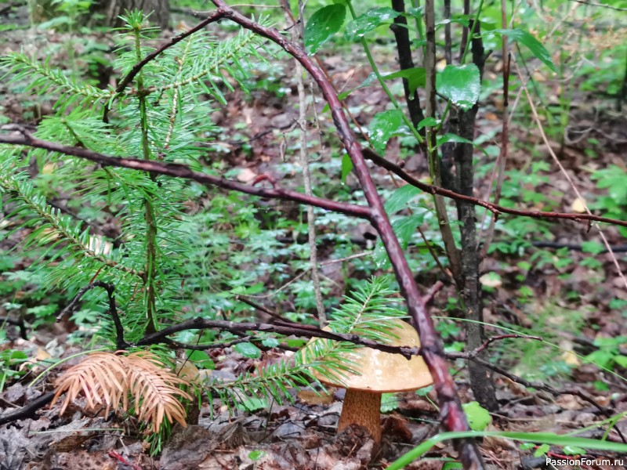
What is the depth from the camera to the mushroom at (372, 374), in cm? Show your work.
Opposite edges: (337, 430), (429, 371)
True span across the line of sight ≈ 9.1 cm
Span in the image = √((429 - 337)² + (430 - 371)²) = 109 px
Focal length ≈ 950 px
Distance from the camera = focal length · true span / span in the image = 950 · 9.1 / 109 = 79.3 cm
